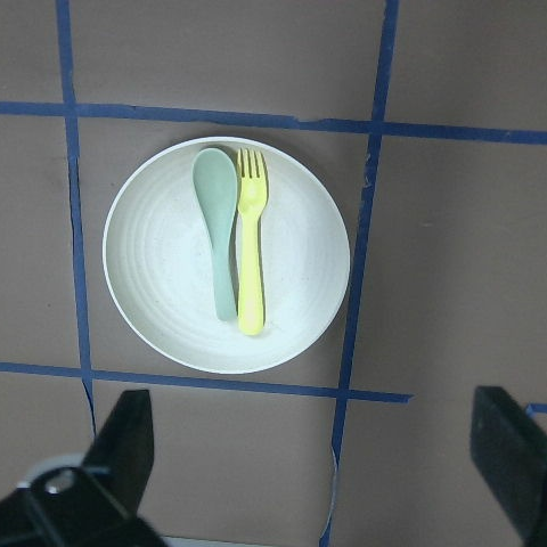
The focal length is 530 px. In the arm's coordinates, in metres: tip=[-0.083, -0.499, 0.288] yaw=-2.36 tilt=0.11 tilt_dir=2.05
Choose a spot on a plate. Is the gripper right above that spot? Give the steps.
Plate: pixel (160, 268)
Going straight down, the gripper lands at: (305, 209)
Gap right in the picture ≈ -0.126 m
Gap up in the picture ≈ -0.051 m
Picture right, in the arm's axes = (cos(yaw), sin(yaw)) = (cos(-2.36), sin(-2.36)) = (-0.710, -0.704)
Picture up, in the arm's axes = (-sin(yaw), cos(yaw)) = (0.704, -0.710)
Move = gap right × picture right + gap up × picture up = -0.126 × (-0.710, -0.704) + (-0.051) × (0.704, -0.710) = (0.054, 0.125) m
Target = tip + move = (-0.083, -0.499) + (0.054, 0.125) = (-0.029, -0.374) m
Length of the move = √(0.054² + 0.125²) = 0.136 m
Lined up (within 0.02 m)? 0.136 ≥ 0.02, so no
